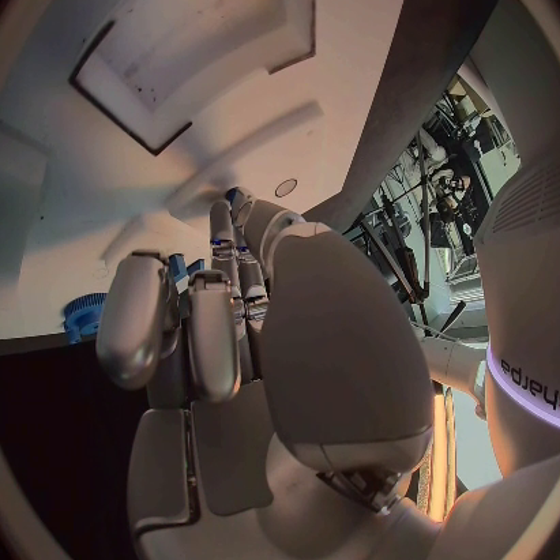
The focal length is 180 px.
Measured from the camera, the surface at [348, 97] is 9.2 cm away.
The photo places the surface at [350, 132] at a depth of 13.0 cm.
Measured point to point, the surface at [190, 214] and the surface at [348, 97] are 12.6 cm apart.
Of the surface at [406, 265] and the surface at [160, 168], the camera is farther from the surface at [406, 265].
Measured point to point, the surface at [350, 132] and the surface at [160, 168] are 14.5 cm apart.
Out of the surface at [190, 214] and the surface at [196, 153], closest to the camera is the surface at [196, 153].
